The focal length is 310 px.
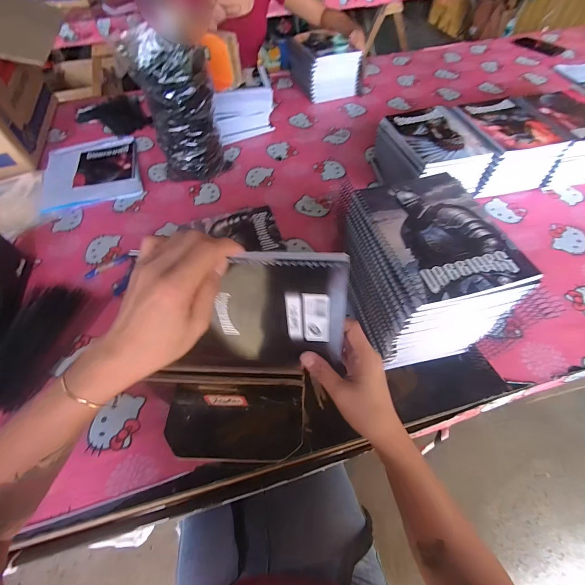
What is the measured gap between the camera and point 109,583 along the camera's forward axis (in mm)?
1064

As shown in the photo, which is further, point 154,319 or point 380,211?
point 380,211

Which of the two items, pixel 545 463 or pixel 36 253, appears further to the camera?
pixel 545 463

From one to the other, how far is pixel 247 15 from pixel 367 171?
83.8 cm

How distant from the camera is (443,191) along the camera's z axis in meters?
0.443

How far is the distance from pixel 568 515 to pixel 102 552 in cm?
168.3

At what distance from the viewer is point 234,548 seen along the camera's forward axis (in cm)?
52.0

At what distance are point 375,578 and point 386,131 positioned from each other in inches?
33.57

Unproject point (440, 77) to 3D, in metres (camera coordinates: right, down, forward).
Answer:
(0.541, -0.789, 1.152)

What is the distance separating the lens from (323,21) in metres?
1.159

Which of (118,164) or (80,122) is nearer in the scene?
(118,164)

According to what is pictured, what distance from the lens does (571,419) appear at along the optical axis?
1243mm

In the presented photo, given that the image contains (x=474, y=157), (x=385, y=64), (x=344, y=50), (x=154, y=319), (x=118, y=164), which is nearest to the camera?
(x=154, y=319)

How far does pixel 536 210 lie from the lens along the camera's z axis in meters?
0.714

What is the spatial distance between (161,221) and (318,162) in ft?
1.417

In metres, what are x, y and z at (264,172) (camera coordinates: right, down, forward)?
(-0.072, -0.311, 0.815)

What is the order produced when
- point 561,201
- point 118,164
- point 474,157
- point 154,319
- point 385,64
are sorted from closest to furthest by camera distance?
point 154,319, point 474,157, point 561,201, point 118,164, point 385,64

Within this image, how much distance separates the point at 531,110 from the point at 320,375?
82.5 cm

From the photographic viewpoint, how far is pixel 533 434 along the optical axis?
1.252 metres

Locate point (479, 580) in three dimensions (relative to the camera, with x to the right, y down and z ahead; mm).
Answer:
(185, 286, 311)

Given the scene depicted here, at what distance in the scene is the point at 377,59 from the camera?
1223 mm

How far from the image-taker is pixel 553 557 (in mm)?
1099

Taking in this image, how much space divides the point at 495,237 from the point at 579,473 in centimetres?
142.4
